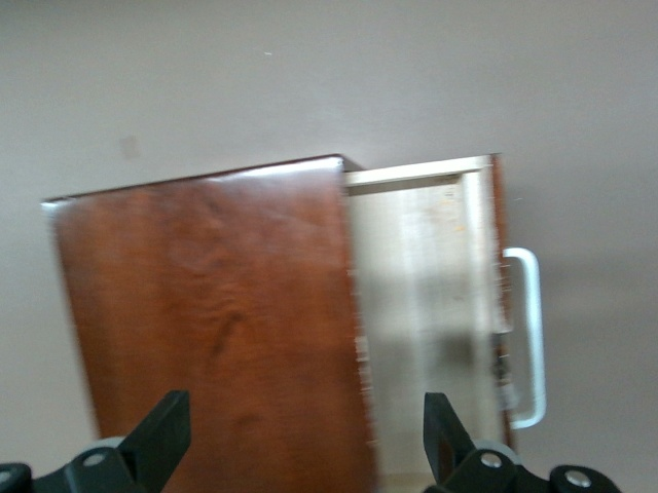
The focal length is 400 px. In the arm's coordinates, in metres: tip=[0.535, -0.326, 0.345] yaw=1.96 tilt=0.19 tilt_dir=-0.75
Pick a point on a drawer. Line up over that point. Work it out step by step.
Drawer: pixel (423, 308)
Spot straight below the gripper: (351, 300)
Offset right in the picture ~ 0.059 m
Offset up in the picture ~ -0.034 m
Picture right, in the arm's axes = (cos(yaw), sin(yaw)) = (cos(1.96), sin(1.96)) = (-0.379, 0.925)
Picture up, in the arm's axes = (-sin(yaw), cos(yaw)) = (-0.925, -0.379)
Move = offset right * picture right + offset up * picture up = 0.059 * (-0.379, 0.925) + (-0.034) * (-0.925, -0.379) = (0.009, 0.067) m
Goal = tip + move = (0.535, -0.326) + (0.009, 0.067) = (0.544, -0.259) m
Distance to move = sqrt(0.009**2 + 0.067**2) = 0.068 m
Lined up before moving (within 0.02 m)? 0.068 >= 0.02, so no
